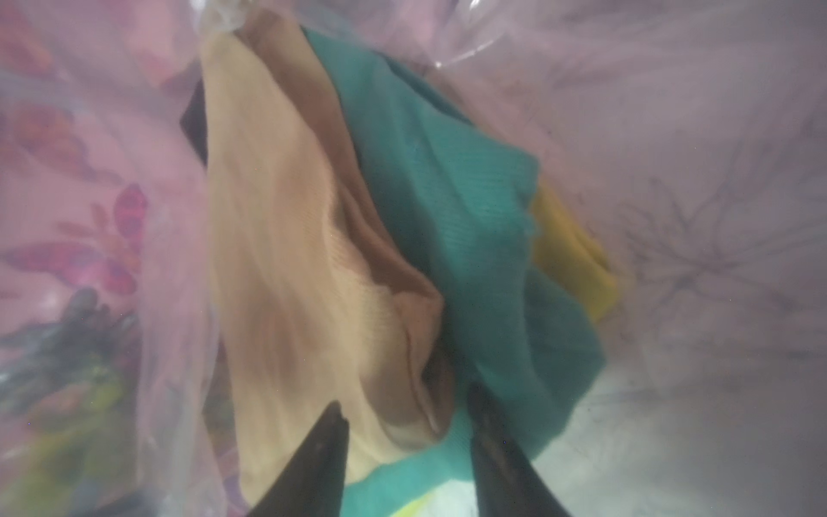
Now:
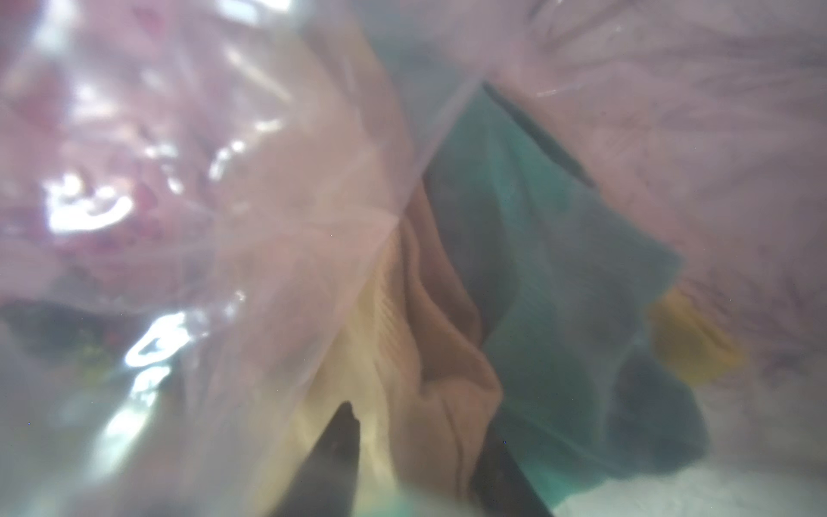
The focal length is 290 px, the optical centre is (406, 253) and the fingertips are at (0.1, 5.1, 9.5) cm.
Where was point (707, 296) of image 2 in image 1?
[617, 235]
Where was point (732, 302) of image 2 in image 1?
[635, 236]
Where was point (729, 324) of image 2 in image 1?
[635, 257]
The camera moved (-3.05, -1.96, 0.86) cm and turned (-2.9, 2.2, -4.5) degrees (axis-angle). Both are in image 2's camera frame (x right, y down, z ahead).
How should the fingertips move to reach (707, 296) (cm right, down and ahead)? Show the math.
Same point in image 1: (617, 235)
Lens distortion: small
With the camera's turn undone = (617, 235) rotated by (2.9, -2.2, 4.5) degrees = (602, 237)
Disparity in x = 602 − 707 = -105 px
Pixels from centre = 602 − 406 = 196 px
Depth = (focal length × move right − pixels from centre × move ahead) / disparity = (290 × (-3.05) − 196 × 0.86) / (-105) = (-884.5 − 168.56) / (-105) = -1053.06 / (-105) = 10.0 cm
Right of the camera = (x − centre x) × depth / focal length = (707 − 406) × 10.0 / 290 = 10.4 cm
Down from the camera = (y − centre y) × depth / focal length = (296 − 253) × 10.0 / 290 = 1.5 cm
Offset = (right, down, depth) − fingertips = (10.4, 1.5, 10.0) − (0.1, 5.1, 9.5) = (10.3, -3.6, 0.5) cm
Would the fingertips close on that exact spot? no
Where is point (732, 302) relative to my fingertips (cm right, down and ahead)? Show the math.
Same point in image 1: (635, 236)
Lens distortion: small
With the camera's turn undone = (635, 236) rotated by (2.9, -2.2, 4.5) degrees = (619, 239)
Disparity in x = 619 − 732 = -113 px
Pixels from centre = 619 − 406 = 213 px
Depth = (focal length × move right − pixels from centre × move ahead) / disparity = (290 × (-3.05) − 213 × 0.86) / (-113) = (-884.5 − 183.18) / (-113) = -1067.68 / (-113) = 9.4 cm
Right of the camera = (x − centre x) × depth / focal length = (732 − 406) × 9.4 / 290 = 10.6 cm
Down from the camera = (y − centre y) × depth / focal length = (302 − 253) × 9.4 / 290 = 1.6 cm
Offset = (right, down, depth) − fingertips = (10.6, 1.6, 9.4) − (0.1, 5.1, 9.5) = (10.5, -3.5, -0.1) cm
Would the fingertips close on that exact spot? no
